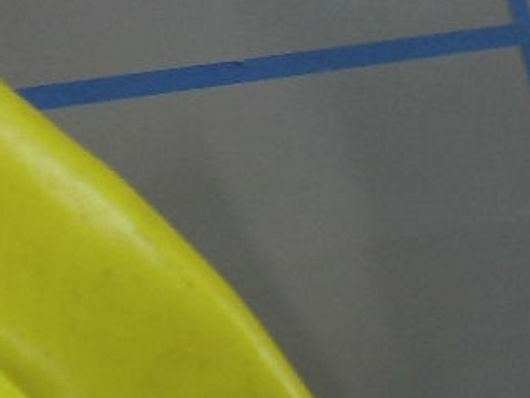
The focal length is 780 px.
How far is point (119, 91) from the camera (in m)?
0.317
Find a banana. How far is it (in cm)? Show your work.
Location: (19, 239)
Endpoints: (15, 380), (180, 238)
Apparent span = √((180 − 15)² + (380 − 238)²) = 218 px
Actual span ≈ 3.5 cm
Distance = focal length × actual span / apparent span = 780 × 3.5 / 218 = 12.5 cm
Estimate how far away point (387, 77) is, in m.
0.339
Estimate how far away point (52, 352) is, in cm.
12.0
